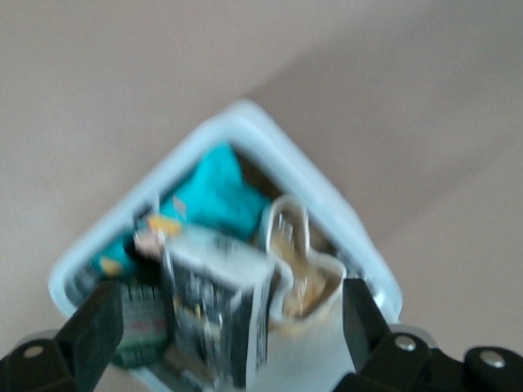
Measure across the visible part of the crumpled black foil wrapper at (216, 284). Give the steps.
Actual size: about 7.0 cm
Endpoints: (207, 368), (223, 234)
Size in pixels = sqrt((223 - 207)^2 + (368 - 234)^2) = 135 px
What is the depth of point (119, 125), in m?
0.325
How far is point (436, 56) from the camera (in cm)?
30.3
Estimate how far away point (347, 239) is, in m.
0.215
